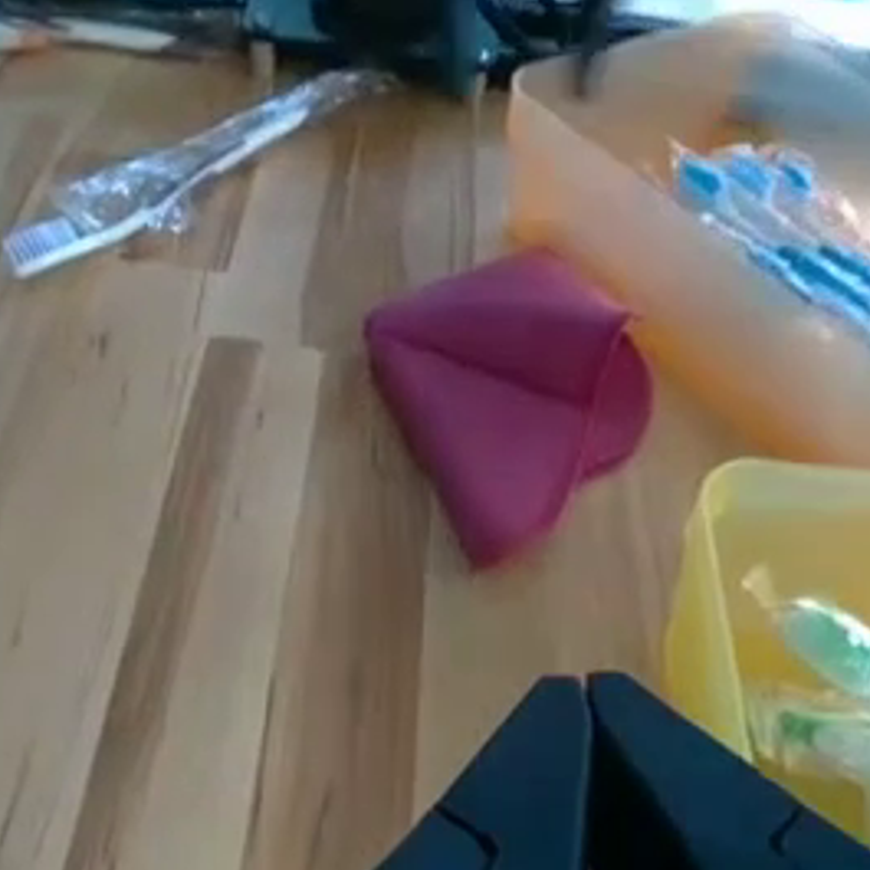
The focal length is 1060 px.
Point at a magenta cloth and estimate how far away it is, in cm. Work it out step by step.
Position in the image: (510, 366)
Opposite edges: (410, 449), (626, 336)
Apparent span = √((626 - 410)² + (449 - 336)²) = 244 px
Actual span ≈ 9.1 cm
Depth = focal length · actual span / apparent span = 1060 · 9.1 / 244 = 39.5 cm
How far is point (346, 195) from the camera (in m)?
0.47
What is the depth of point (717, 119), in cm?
54.2
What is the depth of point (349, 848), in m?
0.28
